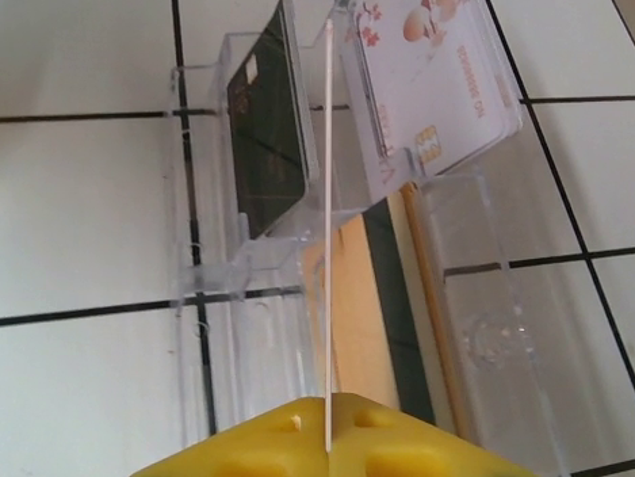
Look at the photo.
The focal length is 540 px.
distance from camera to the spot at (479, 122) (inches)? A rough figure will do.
Roughly 6 inches from the viewpoint.

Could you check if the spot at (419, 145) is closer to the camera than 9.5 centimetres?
no

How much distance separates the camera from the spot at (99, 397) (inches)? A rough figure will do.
Close to 8 inches.

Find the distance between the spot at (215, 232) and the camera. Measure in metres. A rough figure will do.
I'd estimate 0.25 metres.

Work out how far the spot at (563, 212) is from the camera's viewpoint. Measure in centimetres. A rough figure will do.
I'd say 29 centimetres.

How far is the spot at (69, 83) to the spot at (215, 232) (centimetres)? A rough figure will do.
Around 11 centimetres.

